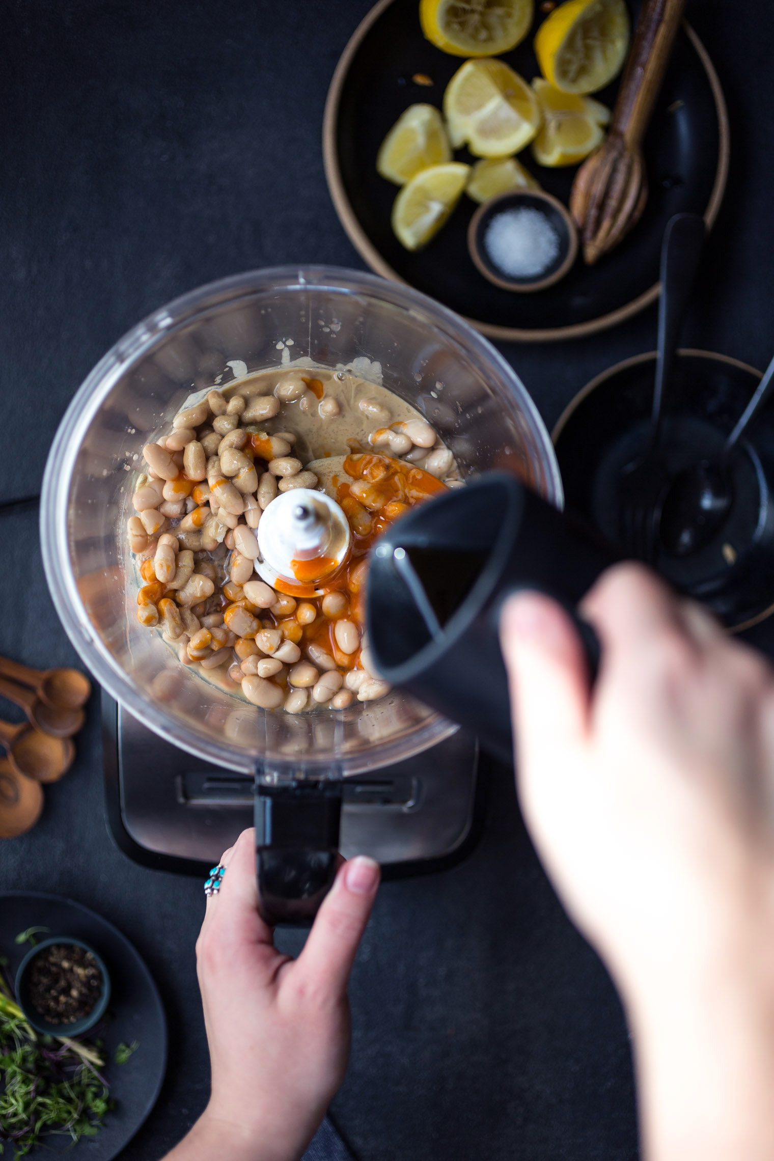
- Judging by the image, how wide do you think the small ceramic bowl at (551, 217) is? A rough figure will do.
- 59 mm
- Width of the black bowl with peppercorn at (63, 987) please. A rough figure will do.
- 52 mm
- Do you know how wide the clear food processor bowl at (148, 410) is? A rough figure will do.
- 224 mm
